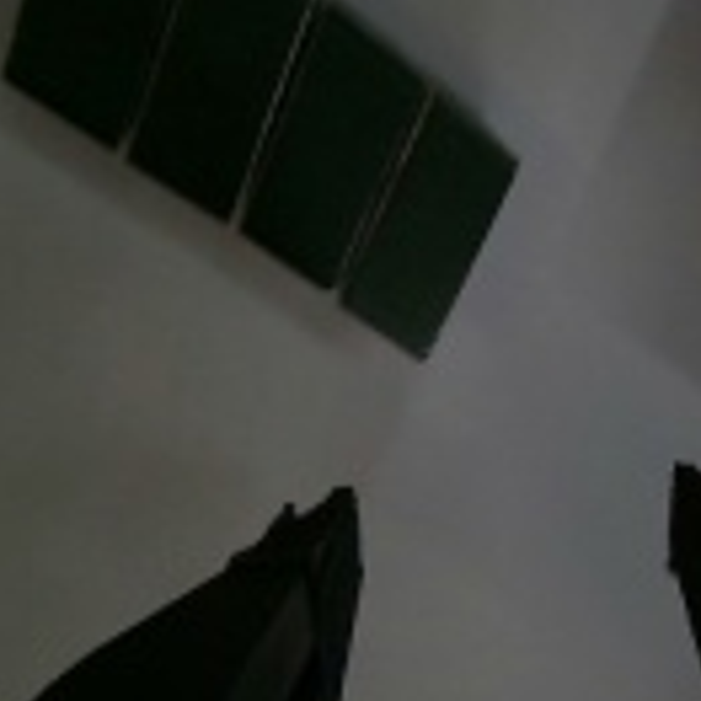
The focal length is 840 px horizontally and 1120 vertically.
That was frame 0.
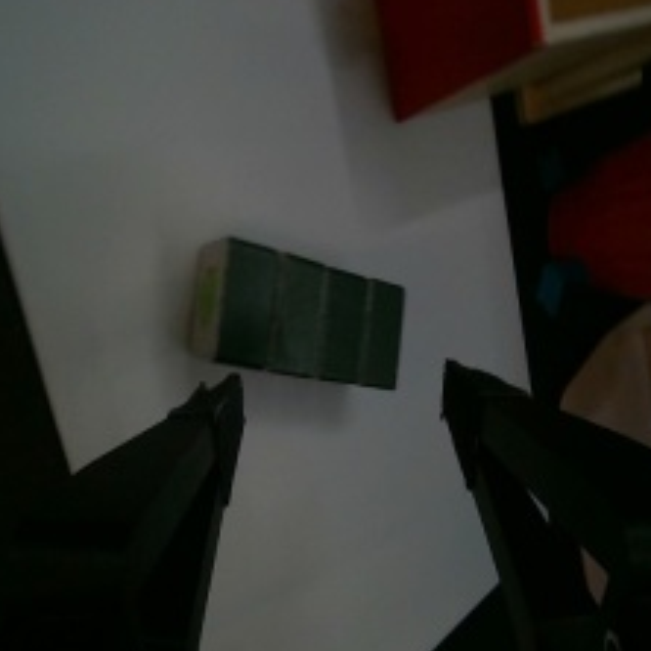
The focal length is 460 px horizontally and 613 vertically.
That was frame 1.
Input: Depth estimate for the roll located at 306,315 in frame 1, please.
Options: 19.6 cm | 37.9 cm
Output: 19.6 cm
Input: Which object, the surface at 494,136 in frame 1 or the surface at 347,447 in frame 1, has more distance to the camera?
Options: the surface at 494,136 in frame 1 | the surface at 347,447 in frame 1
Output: the surface at 494,136 in frame 1
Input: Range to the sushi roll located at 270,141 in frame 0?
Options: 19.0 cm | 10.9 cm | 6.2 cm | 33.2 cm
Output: 19.0 cm
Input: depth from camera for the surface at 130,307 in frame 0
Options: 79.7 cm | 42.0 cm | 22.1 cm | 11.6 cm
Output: 22.1 cm
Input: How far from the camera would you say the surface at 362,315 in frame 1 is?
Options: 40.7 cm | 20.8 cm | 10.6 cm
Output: 20.8 cm
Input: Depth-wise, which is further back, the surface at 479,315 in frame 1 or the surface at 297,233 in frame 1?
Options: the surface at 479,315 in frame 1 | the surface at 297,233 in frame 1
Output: the surface at 479,315 in frame 1
